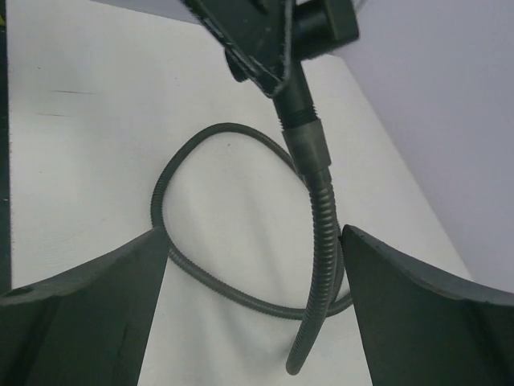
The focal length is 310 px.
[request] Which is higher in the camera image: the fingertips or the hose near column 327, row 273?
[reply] The fingertips.
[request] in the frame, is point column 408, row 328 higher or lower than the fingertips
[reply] Lower.
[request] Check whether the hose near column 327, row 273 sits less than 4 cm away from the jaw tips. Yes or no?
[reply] No.
